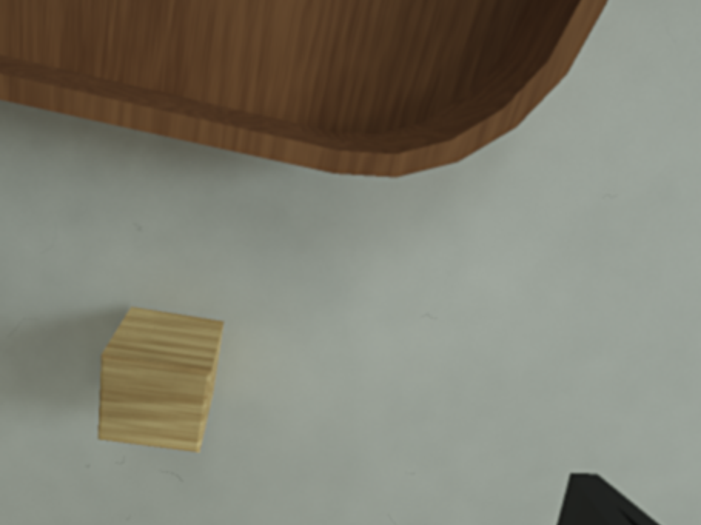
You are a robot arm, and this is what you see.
Left or right of the gripper: the surface at (698,390)? Right.
In the direction the gripper is pointing, how far off is the cube? 5.0 centimetres.
The surface at (293,413) — depth? 16.3 centimetres.
To grab the cube, do I steer left or right? Left.
How far the fingers are from the surface at (382,376)? 9.0 centimetres.
am I lined up on the surface at (293,413) to within 3 centimetres
Reply YES or NO. NO.
